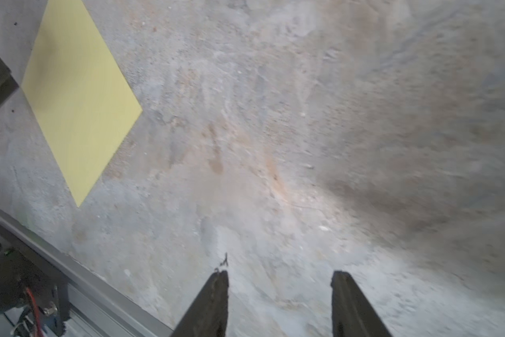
How far must the fingertips go to be at the yellow square paper at pixel (81, 100)? [cm]
Answer:
23.6 centimetres
